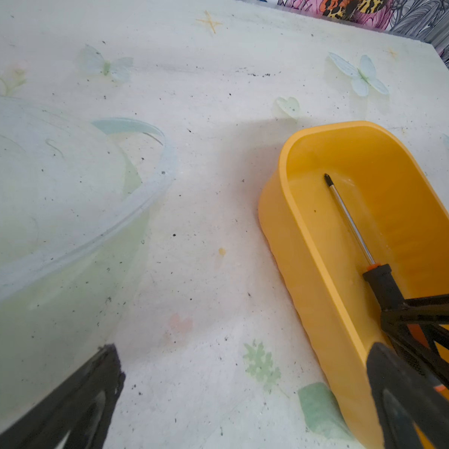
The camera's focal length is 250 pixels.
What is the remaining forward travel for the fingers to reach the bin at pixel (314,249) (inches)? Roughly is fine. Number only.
3
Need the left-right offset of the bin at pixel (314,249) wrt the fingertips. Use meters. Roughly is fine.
0.05 to the right
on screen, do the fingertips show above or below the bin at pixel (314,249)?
below
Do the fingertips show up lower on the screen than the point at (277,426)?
no
